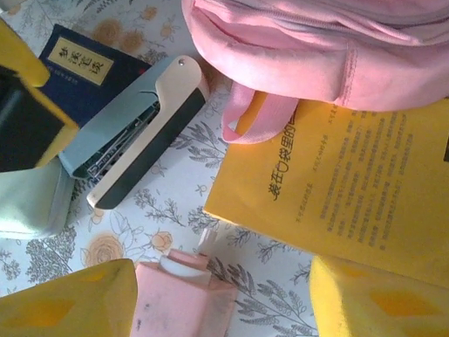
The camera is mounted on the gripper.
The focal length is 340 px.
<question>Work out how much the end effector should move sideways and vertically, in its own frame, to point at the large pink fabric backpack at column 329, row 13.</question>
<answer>The alignment correction needed for the large pink fabric backpack at column 329, row 13 in the gripper's frame is 7.3 centimetres to the right and 5.5 centimetres up.</answer>
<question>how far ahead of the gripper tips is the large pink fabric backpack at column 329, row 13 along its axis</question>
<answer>Roughly 17.0 centimetres ahead of the tips.</answer>
